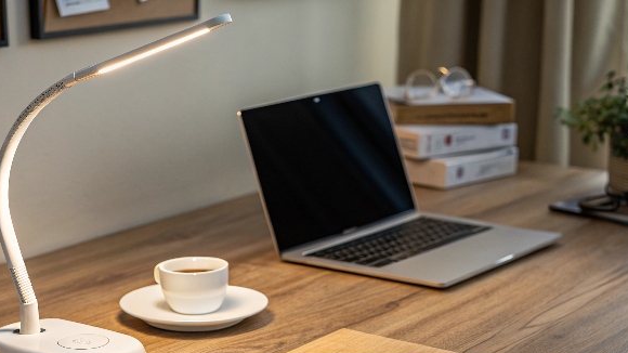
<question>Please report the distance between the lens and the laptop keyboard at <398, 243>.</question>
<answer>Looks like 153 centimetres.</answer>
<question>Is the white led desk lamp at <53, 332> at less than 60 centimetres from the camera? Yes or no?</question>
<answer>no</answer>
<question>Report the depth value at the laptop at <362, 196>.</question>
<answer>162 centimetres.</answer>
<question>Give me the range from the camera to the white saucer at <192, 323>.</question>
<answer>Roughly 124 centimetres.</answer>
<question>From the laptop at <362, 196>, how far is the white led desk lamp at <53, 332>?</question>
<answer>It comes to 54 centimetres.</answer>
